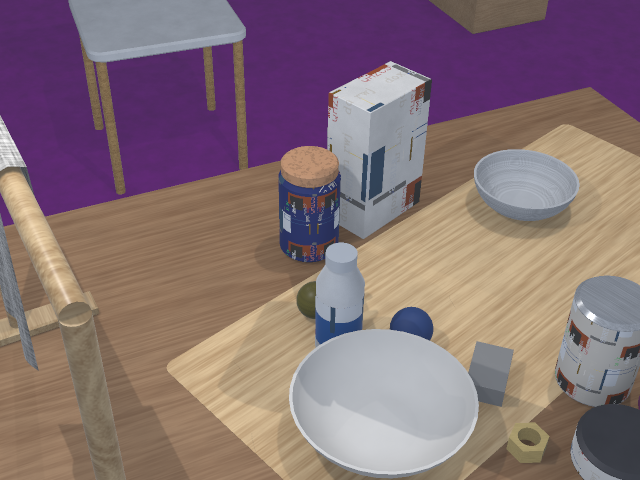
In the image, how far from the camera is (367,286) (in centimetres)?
98.1

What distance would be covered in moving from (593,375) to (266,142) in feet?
6.959

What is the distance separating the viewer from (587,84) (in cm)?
318.3

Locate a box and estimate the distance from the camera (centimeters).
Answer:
(379, 144), 97.8 centimeters

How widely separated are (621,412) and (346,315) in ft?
0.874

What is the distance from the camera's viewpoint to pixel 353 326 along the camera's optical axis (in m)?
0.867

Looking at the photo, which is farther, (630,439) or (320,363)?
(320,363)

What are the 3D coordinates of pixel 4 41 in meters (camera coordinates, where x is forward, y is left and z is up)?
(3.381, 1.206, 0.759)

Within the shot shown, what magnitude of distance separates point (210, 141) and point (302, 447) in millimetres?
2133

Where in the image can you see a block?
[490,372]

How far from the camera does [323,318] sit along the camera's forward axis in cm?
86.3

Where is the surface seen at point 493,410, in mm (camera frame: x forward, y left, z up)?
(845, -166, -163)

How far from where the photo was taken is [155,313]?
0.943m

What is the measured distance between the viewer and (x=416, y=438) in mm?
813

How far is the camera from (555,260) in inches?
40.19

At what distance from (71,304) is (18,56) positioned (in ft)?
10.175

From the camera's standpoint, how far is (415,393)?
851 millimetres

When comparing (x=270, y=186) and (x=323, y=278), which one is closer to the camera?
(x=323, y=278)

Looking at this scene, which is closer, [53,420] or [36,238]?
[36,238]
